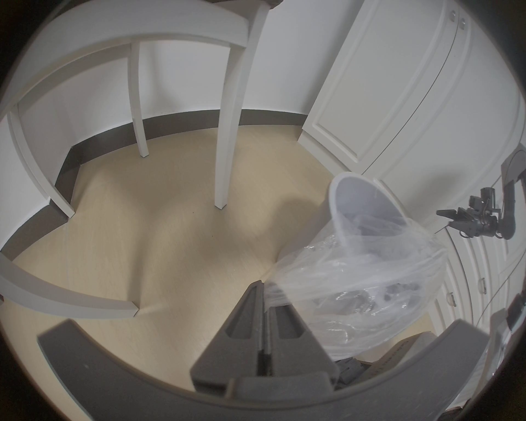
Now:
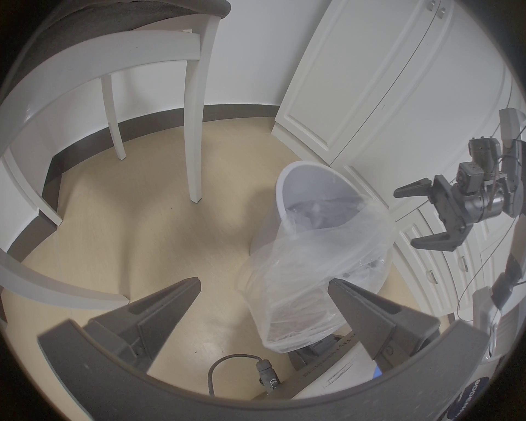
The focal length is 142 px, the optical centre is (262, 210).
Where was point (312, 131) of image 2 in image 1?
[342, 141]
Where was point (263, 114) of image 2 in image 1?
[290, 122]
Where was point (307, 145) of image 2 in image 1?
[336, 156]
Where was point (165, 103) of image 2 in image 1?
[193, 103]
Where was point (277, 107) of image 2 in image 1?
[304, 116]
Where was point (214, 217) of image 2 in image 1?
[239, 226]
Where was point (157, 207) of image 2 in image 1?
[178, 210]
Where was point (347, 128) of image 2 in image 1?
[378, 140]
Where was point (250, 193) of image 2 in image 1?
[278, 203]
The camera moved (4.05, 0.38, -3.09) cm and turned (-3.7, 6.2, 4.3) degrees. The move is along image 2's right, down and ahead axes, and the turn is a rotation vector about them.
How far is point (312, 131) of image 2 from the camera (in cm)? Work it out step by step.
Match in image 1: (342, 141)
Lens distortion: too large to triangulate
Depth ≈ 60.1 cm
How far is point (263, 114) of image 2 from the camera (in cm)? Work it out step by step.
Match in image 1: (290, 122)
Lens distortion: too large to triangulate
Depth ≈ 88.5 cm
